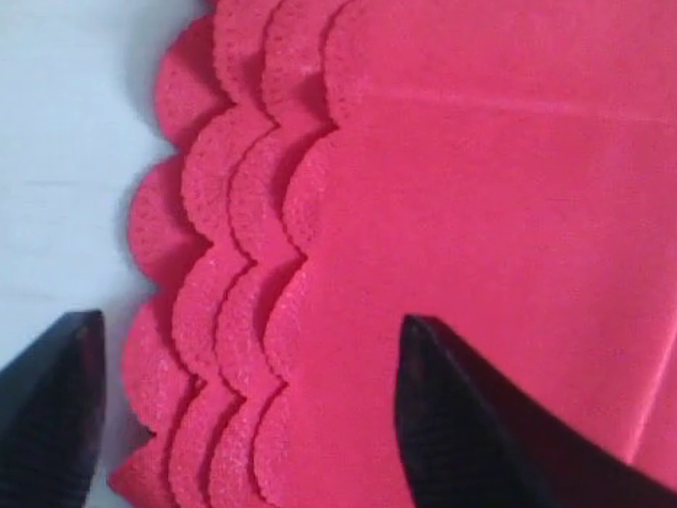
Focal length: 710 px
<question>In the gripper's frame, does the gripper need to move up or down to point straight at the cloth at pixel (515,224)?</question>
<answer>down</answer>
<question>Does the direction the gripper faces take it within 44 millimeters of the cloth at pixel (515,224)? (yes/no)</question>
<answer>no</answer>
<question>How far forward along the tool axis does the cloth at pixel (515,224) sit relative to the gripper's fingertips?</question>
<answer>~102 millimeters</answer>
